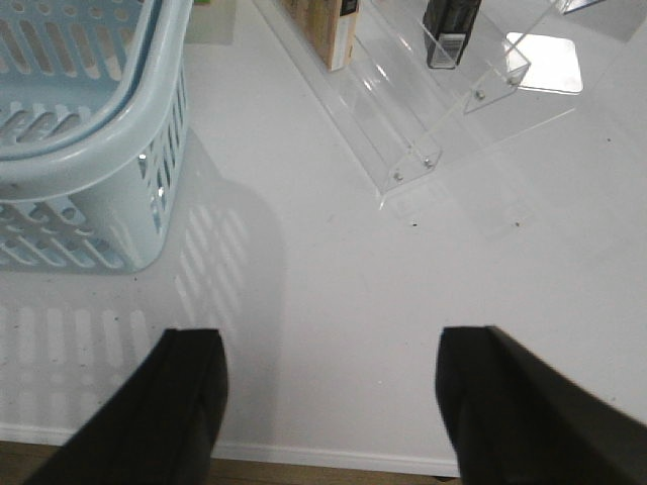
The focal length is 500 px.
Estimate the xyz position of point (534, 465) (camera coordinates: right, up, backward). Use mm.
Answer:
(31, -34, -74)

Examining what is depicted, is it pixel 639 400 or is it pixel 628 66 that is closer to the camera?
pixel 639 400

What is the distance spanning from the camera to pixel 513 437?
79 mm

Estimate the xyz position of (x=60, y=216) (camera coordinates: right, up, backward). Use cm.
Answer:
(-14.2, 0.8, -27.4)

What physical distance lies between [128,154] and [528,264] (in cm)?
32.0

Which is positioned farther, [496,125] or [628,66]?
[628,66]

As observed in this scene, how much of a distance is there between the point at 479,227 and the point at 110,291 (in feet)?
0.976

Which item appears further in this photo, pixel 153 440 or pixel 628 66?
pixel 628 66

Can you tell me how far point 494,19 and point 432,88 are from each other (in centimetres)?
13.2

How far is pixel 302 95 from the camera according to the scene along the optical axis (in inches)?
18.66

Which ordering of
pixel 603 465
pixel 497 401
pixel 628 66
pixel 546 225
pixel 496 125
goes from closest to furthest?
pixel 603 465 → pixel 497 401 → pixel 546 225 → pixel 496 125 → pixel 628 66

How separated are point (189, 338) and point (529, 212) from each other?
387mm

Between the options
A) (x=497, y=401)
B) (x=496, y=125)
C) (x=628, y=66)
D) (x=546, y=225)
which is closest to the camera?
(x=497, y=401)

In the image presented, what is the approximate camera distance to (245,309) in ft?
1.224

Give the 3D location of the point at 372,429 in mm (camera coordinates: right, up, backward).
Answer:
(35, -135, -340)

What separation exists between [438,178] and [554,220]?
0.104 meters

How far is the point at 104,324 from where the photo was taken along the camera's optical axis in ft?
1.183

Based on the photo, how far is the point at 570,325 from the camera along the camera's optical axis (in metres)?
0.384

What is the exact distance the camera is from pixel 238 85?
0.473 m

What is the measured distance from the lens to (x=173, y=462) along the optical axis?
0.073 metres

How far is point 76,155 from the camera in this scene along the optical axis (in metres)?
0.204

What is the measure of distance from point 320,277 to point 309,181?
0.089 m

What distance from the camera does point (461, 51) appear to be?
380 millimetres
